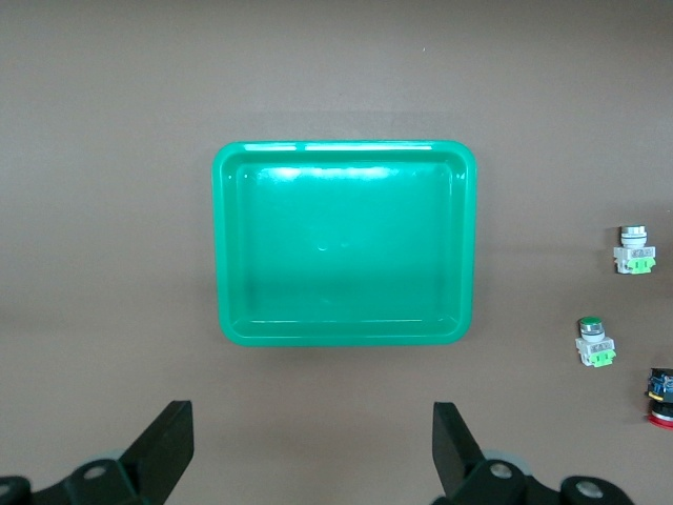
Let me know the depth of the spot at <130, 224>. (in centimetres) 54.5 cm
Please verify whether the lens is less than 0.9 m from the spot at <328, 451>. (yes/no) yes
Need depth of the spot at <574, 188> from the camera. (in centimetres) 54.3 cm
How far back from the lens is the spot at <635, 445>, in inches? 23.4 in
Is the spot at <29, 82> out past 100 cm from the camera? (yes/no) no
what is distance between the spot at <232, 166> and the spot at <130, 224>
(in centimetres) 16.3 cm
